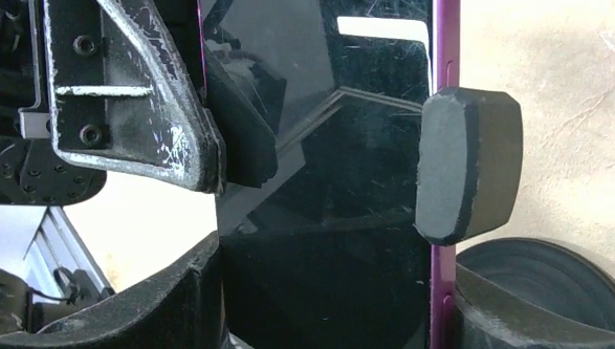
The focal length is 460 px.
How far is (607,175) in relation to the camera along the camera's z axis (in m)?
0.220

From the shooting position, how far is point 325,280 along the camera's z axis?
0.103 metres

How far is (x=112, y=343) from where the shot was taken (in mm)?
71

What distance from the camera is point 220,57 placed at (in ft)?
0.377

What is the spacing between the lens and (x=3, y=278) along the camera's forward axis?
0.427 meters

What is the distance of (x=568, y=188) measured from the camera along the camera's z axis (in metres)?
0.230

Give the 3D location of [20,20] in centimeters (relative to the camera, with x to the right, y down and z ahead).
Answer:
(-13.2, -7.1, 21.5)

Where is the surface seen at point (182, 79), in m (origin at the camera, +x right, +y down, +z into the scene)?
(-0.033, -0.025, 0.122)

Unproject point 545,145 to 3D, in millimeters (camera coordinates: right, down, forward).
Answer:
(130, -16, 244)

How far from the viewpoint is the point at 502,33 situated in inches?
11.18

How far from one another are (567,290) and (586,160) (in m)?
0.068

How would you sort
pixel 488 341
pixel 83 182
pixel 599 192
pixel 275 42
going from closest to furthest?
pixel 488 341
pixel 275 42
pixel 599 192
pixel 83 182

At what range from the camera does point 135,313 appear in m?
0.082

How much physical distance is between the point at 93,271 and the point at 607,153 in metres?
0.538

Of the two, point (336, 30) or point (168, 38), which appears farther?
point (168, 38)

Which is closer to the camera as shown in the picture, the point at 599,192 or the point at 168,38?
the point at 168,38

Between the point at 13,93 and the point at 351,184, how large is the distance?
216 millimetres

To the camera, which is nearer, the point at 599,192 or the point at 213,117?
the point at 213,117

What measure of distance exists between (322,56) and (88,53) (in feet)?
0.321

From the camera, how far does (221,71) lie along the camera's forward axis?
11.6 centimetres

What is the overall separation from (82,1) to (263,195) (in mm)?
99

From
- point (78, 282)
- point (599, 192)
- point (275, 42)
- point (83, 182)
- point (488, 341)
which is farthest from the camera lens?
point (78, 282)
